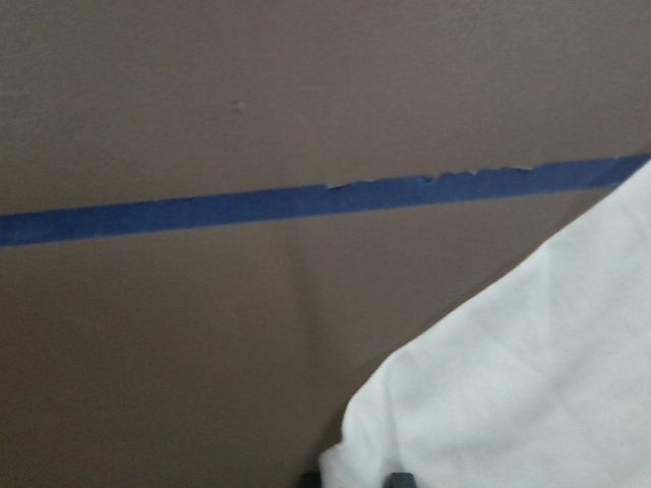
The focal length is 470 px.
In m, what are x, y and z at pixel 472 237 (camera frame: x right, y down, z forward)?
(0.048, -0.003, 0.156)

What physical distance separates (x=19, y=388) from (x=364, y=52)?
154 mm

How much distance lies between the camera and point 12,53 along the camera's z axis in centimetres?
15.0

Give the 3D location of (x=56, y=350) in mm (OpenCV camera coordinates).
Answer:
(-85, 33, 148)

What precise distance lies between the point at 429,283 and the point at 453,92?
64mm

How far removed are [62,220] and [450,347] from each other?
131mm

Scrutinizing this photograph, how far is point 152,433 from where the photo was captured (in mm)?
149

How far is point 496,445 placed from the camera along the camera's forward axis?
153mm

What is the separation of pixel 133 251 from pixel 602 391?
15.9 cm

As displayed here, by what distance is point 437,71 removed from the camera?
6.17 inches

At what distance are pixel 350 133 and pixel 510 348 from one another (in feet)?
0.29

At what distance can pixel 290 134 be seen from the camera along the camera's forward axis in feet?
0.51

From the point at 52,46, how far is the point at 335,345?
0.13 m

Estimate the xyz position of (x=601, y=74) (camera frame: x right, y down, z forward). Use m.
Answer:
(0.093, -0.058, 0.159)

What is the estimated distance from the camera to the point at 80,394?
0.487 feet

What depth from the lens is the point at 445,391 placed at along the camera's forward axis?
6.03 inches

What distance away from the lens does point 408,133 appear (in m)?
0.16

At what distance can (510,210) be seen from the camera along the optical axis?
157 millimetres
